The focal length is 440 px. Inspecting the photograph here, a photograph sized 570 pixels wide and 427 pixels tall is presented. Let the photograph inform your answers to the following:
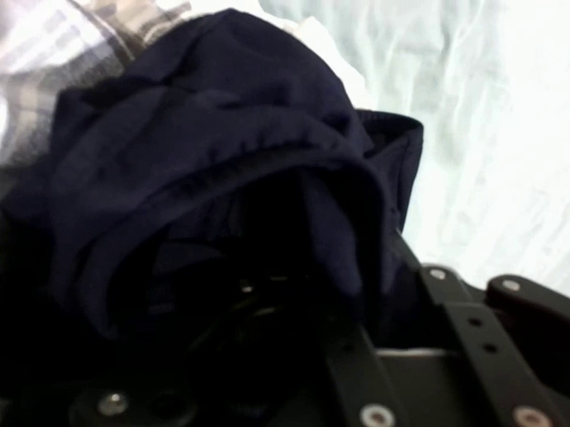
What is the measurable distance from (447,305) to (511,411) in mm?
35

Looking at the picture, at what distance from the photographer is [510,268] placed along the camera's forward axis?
0.69 metres

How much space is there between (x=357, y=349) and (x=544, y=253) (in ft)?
2.54

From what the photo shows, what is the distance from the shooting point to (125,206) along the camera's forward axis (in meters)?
0.10

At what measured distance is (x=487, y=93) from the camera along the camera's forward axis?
502 mm

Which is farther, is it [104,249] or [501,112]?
[501,112]

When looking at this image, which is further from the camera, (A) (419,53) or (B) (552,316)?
(A) (419,53)

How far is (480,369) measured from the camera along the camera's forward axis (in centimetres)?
8.2

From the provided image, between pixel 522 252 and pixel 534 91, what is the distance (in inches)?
10.28

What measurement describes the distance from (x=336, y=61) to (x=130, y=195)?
264mm

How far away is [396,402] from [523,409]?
0.02m

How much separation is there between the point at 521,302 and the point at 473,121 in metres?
0.44

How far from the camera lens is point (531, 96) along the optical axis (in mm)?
553

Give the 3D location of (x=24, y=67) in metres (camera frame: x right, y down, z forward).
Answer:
(-0.082, -0.046, 0.134)

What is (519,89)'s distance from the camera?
0.53 metres

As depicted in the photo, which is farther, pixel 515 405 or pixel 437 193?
pixel 437 193

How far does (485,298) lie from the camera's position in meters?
0.12

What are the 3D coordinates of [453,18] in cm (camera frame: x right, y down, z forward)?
(16.2, -18.9, 42.7)

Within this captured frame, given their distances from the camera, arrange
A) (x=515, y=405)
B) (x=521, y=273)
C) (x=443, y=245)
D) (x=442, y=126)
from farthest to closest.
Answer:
(x=521, y=273), (x=443, y=245), (x=442, y=126), (x=515, y=405)

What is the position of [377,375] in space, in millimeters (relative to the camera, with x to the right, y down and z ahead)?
(16, 29, 78)

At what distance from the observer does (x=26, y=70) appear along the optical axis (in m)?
0.14

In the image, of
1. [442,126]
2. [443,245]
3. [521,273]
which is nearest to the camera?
[442,126]

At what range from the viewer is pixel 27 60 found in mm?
135
